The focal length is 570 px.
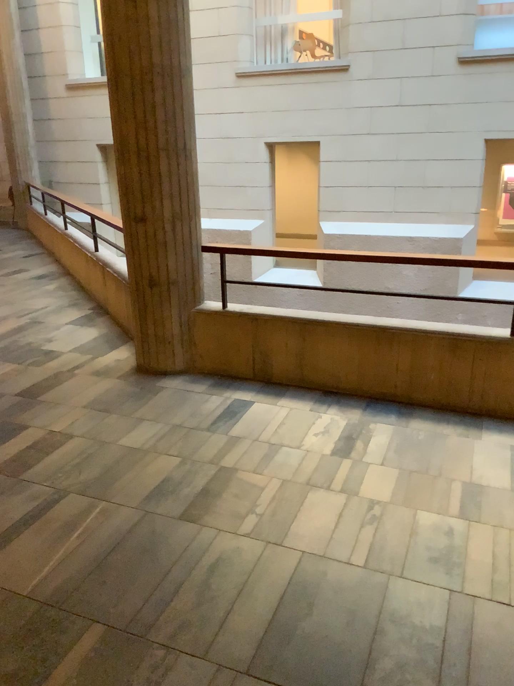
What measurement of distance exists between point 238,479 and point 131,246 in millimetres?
1802

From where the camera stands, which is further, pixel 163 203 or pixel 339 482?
pixel 163 203

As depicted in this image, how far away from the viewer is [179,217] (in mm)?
3787

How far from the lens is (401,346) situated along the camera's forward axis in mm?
3539

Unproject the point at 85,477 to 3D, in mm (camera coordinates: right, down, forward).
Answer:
(-857, 712, 2859)

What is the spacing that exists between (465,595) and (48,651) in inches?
58.1

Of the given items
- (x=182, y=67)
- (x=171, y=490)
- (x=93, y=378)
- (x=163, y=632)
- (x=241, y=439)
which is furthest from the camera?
(x=93, y=378)

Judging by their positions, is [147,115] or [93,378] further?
[93,378]

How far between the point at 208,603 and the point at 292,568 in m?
0.36

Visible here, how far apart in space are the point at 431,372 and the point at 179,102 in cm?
229

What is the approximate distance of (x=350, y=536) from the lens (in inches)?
94.4

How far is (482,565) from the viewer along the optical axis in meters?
2.21

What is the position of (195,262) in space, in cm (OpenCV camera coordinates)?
(-42, -51, 395)

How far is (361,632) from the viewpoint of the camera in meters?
1.93

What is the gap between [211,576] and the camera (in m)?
2.19

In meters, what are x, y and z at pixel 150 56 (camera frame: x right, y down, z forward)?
(-0.64, -1.69, 3.43)

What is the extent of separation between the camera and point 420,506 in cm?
258

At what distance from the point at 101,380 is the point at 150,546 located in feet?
6.10

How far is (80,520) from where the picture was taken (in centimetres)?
254

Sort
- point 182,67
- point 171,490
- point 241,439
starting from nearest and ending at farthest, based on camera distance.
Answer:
point 171,490, point 241,439, point 182,67

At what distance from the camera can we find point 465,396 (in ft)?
11.3

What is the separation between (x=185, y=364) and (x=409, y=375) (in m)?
1.58
